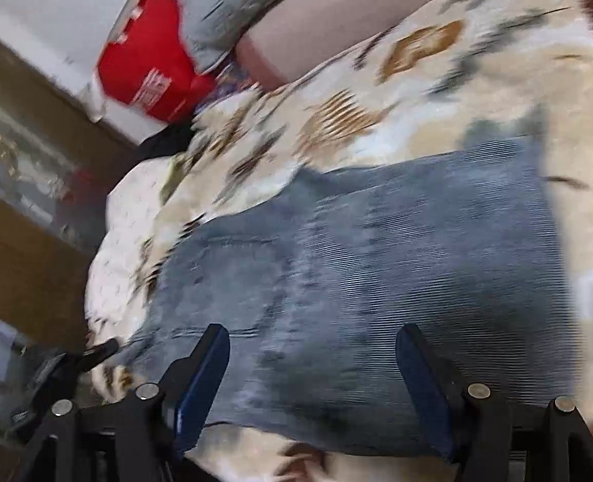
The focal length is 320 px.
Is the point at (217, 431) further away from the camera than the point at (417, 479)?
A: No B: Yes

B

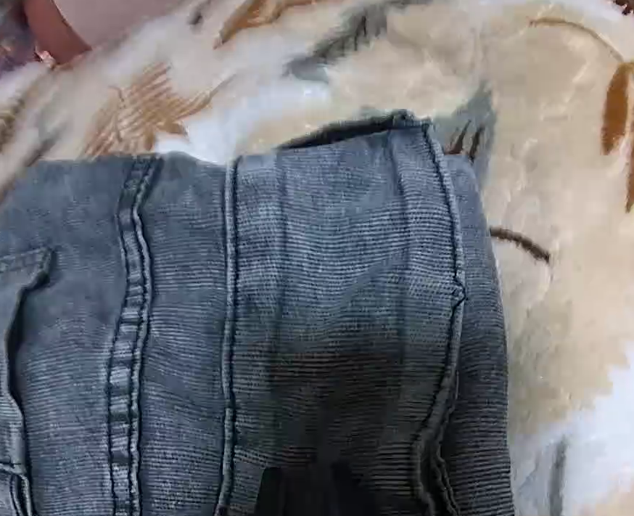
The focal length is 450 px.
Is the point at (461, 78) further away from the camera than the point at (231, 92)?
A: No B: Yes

A

